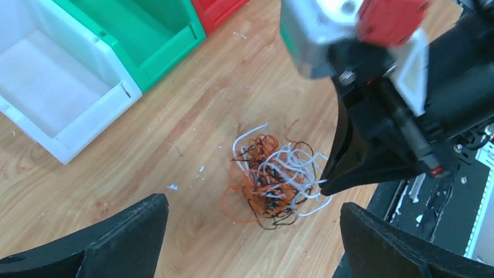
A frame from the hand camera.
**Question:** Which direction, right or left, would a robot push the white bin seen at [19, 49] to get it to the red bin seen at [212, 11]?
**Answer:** Right.

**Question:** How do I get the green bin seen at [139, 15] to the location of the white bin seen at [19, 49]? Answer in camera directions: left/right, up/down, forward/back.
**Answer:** 13.2 cm left; 6.8 cm down; 5.5 cm back.

